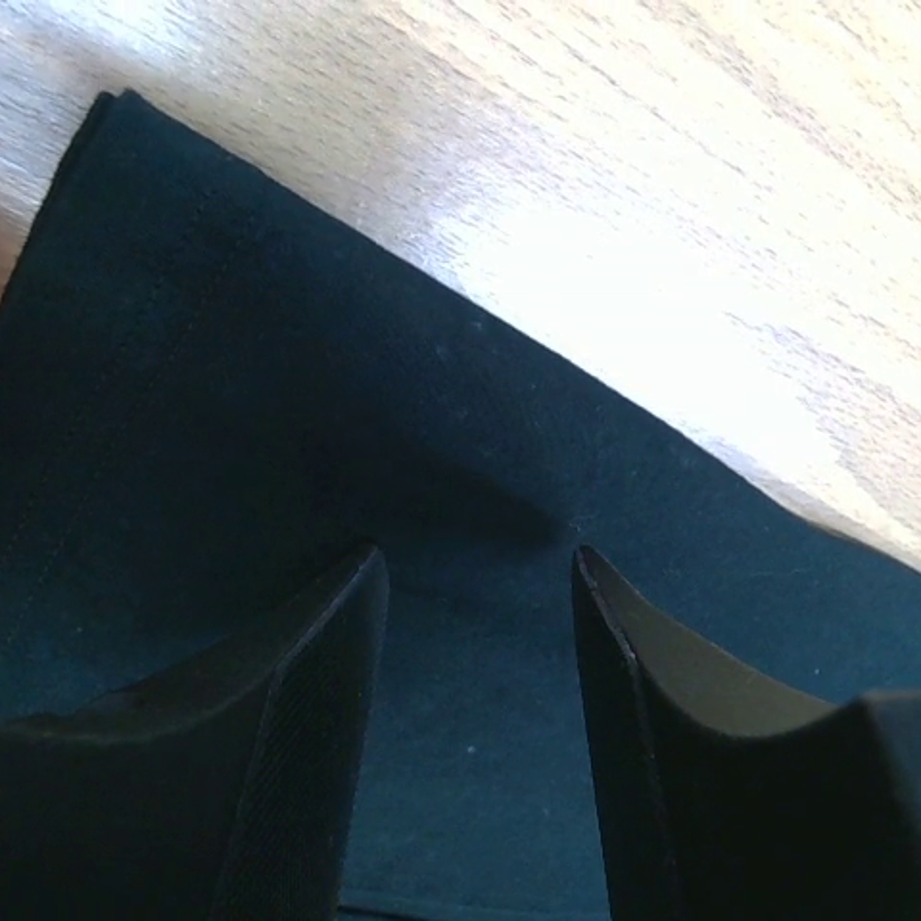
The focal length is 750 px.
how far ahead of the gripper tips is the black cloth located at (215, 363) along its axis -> 0.014 m.
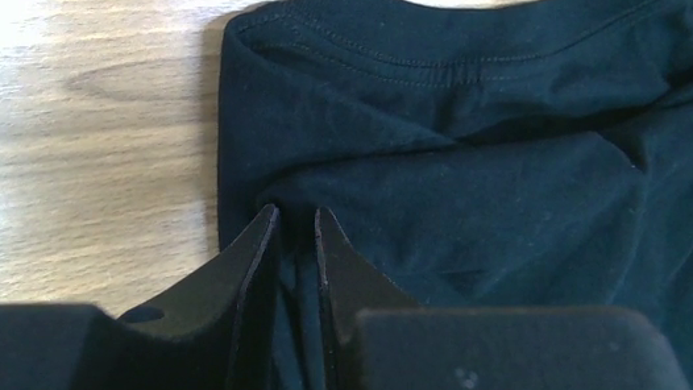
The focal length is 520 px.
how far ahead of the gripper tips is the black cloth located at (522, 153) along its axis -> 0.038 m.
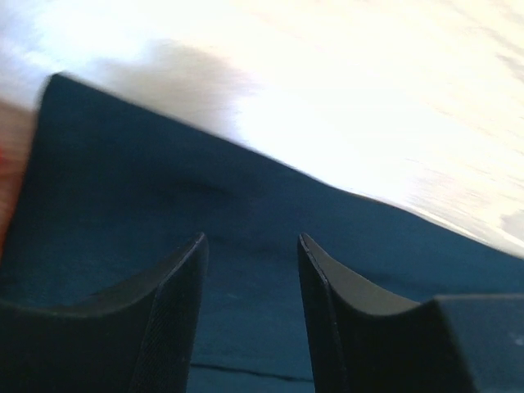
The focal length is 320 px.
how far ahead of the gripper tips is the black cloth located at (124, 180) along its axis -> 0.032 m.
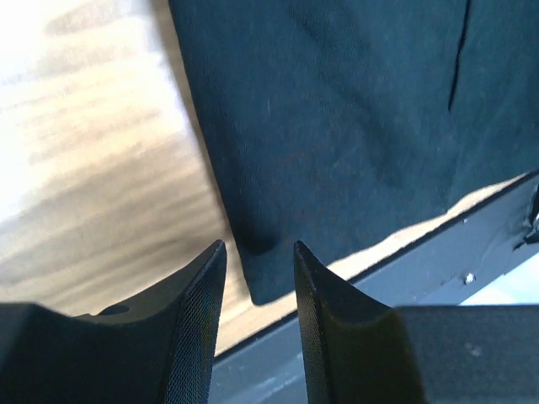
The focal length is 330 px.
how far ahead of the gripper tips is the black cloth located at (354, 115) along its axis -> 0.052 m.
